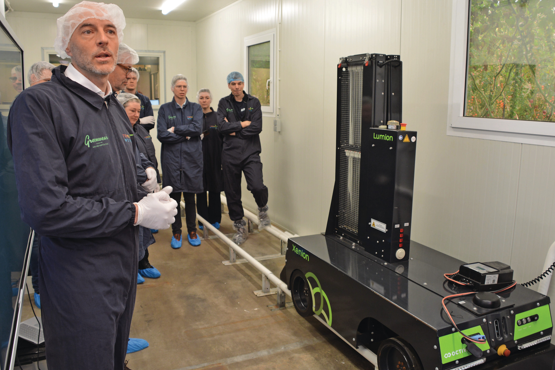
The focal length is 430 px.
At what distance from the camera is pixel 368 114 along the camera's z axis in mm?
2544

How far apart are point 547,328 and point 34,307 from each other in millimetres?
3292

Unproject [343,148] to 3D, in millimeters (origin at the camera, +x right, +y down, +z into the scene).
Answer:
(441, -244, 2881)

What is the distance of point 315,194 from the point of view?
4.36 metres

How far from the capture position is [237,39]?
6050 millimetres

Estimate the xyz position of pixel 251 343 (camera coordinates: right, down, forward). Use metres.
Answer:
(-0.17, 1.01, 2.74)

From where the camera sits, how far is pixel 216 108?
7286mm

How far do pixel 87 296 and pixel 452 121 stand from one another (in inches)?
89.3

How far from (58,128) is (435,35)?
91.7 inches

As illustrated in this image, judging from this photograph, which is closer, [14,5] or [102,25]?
[102,25]

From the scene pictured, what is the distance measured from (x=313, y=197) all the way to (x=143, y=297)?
1.88 meters

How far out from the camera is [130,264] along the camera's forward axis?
1576 mm

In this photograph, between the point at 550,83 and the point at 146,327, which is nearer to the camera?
the point at 550,83

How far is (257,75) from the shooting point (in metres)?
5.54

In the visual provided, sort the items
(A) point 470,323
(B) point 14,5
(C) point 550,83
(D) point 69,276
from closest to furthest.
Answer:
(D) point 69,276 → (A) point 470,323 → (C) point 550,83 → (B) point 14,5

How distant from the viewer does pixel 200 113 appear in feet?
14.5

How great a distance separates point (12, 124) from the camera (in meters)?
1.30

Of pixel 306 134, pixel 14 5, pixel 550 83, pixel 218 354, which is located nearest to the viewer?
pixel 550 83

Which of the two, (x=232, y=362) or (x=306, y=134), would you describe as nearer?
(x=232, y=362)

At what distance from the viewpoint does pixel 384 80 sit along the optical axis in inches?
98.3

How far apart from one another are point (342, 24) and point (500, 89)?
5.54ft

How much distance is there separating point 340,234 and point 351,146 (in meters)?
0.60

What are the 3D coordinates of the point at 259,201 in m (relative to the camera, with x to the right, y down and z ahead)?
(-0.19, 0.18, 4.52)
